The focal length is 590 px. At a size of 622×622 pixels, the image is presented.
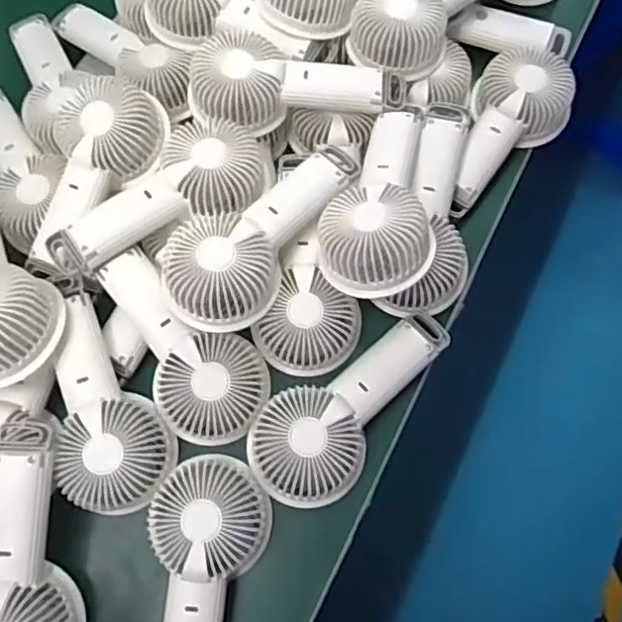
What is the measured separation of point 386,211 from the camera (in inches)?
16.96

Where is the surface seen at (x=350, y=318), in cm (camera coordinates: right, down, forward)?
(3.2, 0.6, 48.3)

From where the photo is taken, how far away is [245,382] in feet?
1.493

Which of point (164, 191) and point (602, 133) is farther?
point (602, 133)

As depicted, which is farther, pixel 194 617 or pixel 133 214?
pixel 133 214

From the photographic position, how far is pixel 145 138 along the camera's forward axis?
0.482m

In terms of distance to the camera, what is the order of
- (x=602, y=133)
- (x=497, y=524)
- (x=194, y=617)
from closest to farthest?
(x=194, y=617) < (x=497, y=524) < (x=602, y=133)

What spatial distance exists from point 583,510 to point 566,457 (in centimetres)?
11.9

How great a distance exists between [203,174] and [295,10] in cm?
18.5

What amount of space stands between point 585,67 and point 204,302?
119.3 centimetres

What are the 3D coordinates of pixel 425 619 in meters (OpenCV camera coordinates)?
(0.218, 0.589, 1.121)

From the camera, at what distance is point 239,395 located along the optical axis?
17.66 inches

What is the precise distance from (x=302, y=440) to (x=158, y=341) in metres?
0.132

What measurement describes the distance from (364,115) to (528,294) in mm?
935

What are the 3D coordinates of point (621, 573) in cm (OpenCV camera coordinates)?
(57.4, 48.6, 108.6)

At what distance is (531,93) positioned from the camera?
518mm

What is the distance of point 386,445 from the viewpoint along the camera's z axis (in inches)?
18.26

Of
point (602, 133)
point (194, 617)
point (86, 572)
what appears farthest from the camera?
point (602, 133)

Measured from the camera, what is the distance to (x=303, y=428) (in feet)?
1.397

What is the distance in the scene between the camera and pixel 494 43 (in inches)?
21.39

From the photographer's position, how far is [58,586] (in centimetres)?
41.0

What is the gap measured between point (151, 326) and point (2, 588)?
199 mm

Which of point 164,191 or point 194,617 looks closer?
point 194,617
